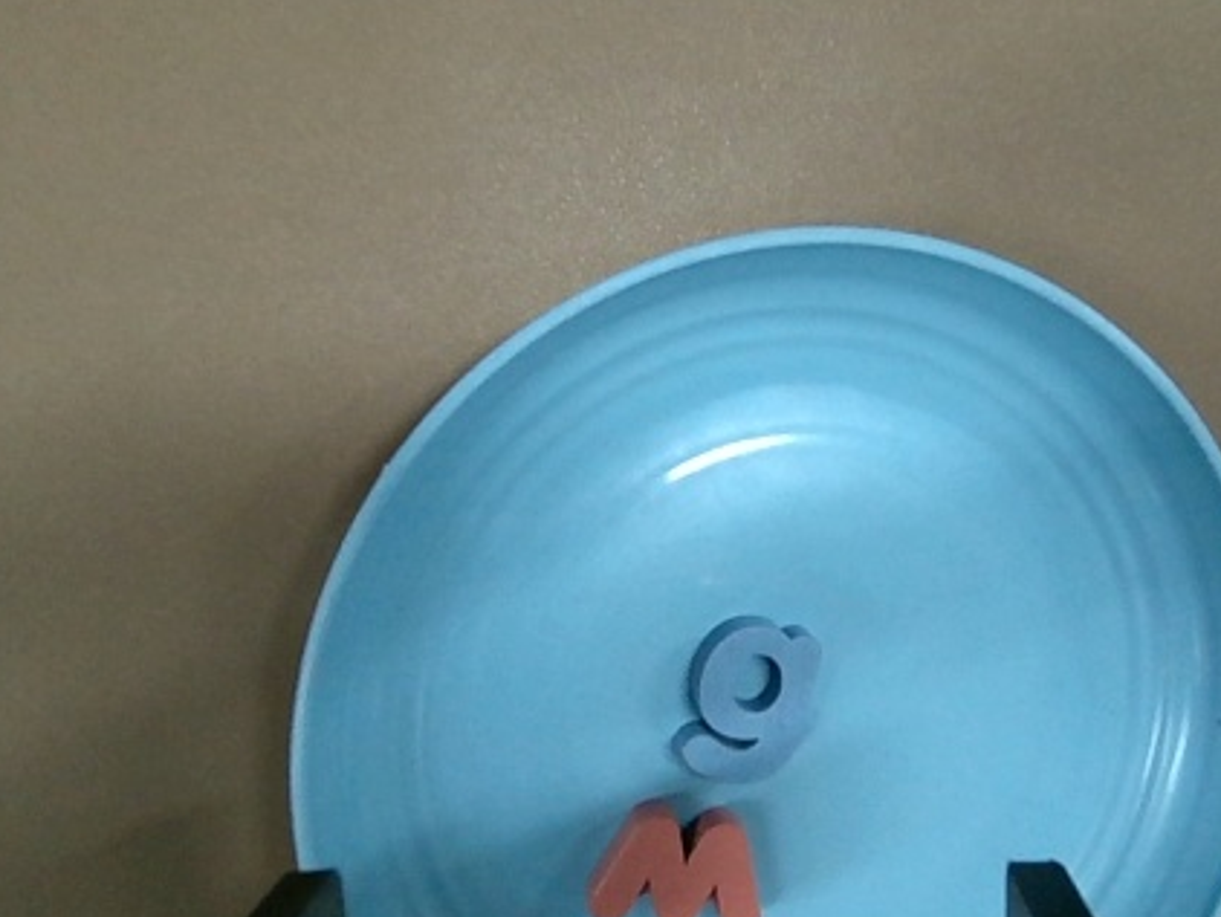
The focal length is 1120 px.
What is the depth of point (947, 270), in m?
0.215
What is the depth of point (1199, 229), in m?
0.251
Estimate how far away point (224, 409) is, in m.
0.206
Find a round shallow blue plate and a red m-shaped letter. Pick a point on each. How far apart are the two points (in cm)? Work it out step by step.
Round shallow blue plate: pixel (878, 441), depth ~ 23.3 cm
Red m-shaped letter: pixel (698, 872), depth ~ 22.6 cm
Offset in the image plane ~ 9.5 cm
Depth offset = 23.3 - 22.6 = 0.7 cm
Straight-line distance = sqrt(offset in the image plane**2 + depth offset**2) = sqrt(9.5**2 + 0.7**2) = 9.5 cm
